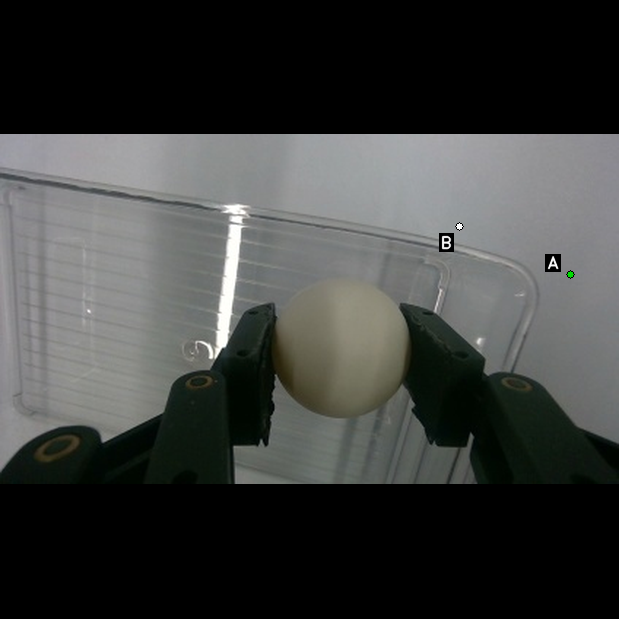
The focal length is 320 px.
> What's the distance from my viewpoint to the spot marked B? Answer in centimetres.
15.4 cm
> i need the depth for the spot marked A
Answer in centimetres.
15.2 cm
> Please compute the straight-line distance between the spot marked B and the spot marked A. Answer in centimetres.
5.8 cm
